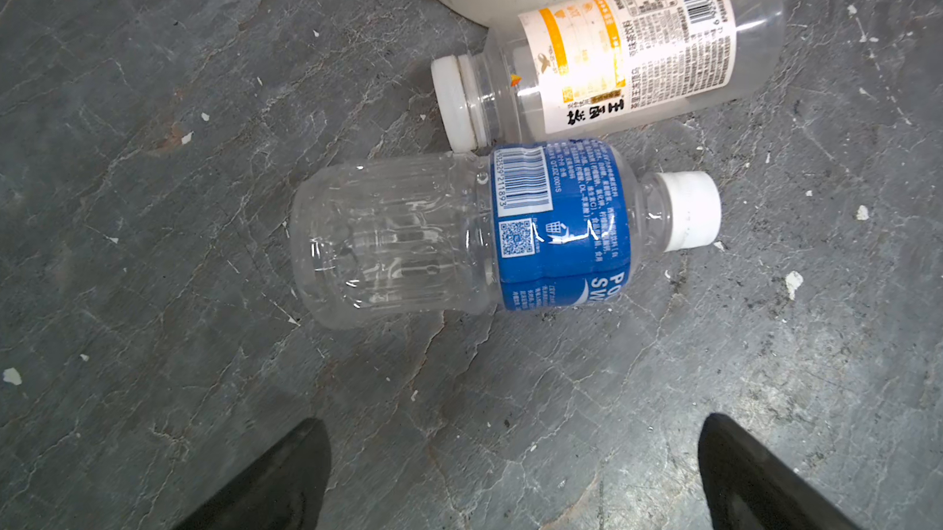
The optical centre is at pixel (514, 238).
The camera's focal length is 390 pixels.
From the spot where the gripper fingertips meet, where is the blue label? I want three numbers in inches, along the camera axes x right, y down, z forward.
(0.6, -2.2, 1.5)
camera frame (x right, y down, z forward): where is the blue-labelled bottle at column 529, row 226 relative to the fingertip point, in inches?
(0.2, -2.0, 1.4)
